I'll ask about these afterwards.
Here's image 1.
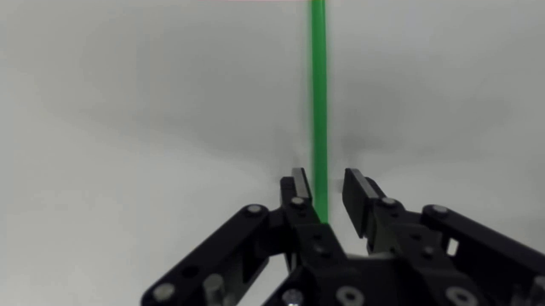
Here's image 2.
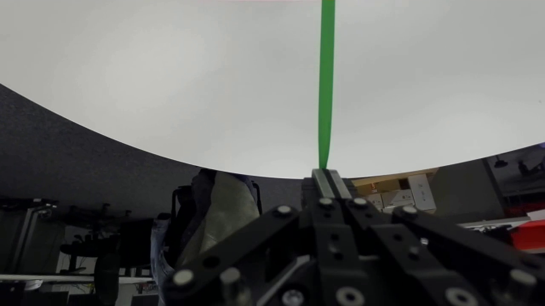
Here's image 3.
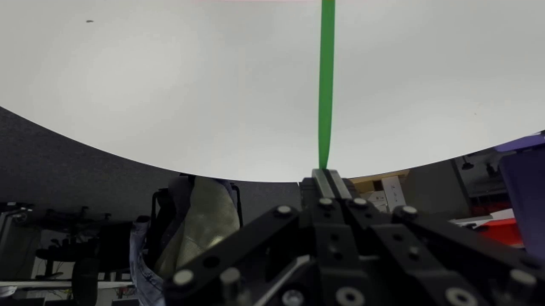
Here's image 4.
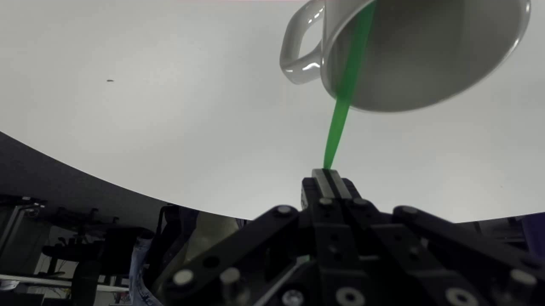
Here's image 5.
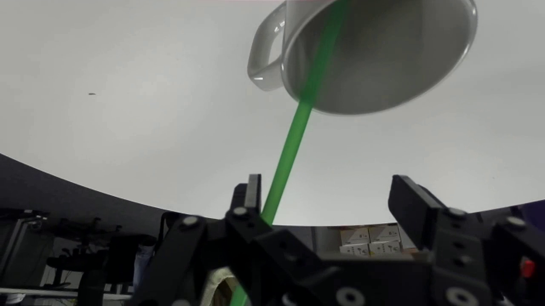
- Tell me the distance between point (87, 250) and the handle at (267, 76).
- 464.4 cm
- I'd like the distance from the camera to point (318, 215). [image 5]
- 70.0 cm
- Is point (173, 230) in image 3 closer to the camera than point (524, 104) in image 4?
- No
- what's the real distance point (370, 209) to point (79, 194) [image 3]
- 343.2 cm
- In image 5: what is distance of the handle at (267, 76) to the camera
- 17.1 cm
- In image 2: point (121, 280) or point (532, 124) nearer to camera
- Point (532, 124)
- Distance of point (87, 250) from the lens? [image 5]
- 390.0 cm
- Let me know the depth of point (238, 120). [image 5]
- 35.9 cm
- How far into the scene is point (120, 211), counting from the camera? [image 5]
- 316.0 cm
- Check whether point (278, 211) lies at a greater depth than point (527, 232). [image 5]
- Yes
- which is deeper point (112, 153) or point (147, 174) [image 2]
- Point (147, 174)
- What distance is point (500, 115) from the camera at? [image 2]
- 52.1 cm
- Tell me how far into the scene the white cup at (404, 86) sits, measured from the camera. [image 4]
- 16.9 cm
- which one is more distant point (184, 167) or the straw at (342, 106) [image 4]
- Point (184, 167)
